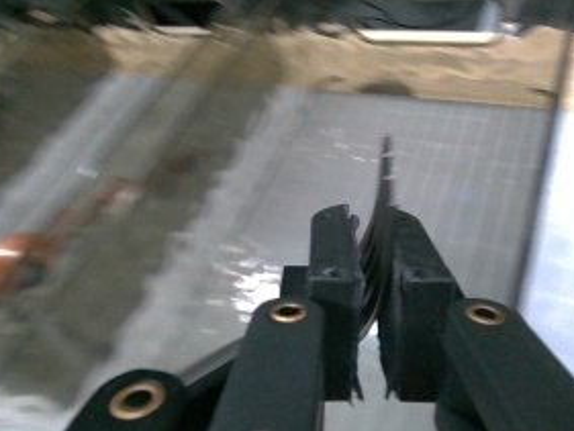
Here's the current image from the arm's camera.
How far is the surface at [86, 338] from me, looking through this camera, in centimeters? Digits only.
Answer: 24.6
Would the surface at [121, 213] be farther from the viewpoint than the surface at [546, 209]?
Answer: yep
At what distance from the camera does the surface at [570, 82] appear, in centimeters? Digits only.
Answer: 25.0
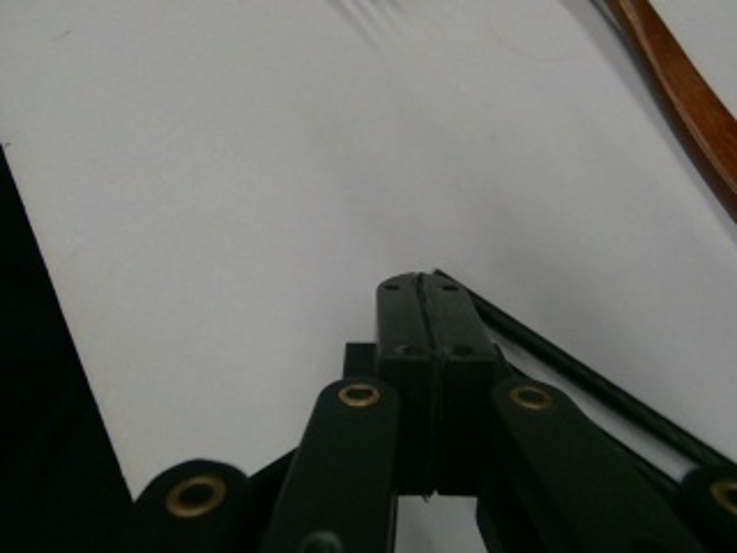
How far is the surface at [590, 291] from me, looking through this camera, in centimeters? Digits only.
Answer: 12.2
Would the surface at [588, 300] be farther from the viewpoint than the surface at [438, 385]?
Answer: yep
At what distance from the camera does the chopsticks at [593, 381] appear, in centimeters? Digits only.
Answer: 11.2
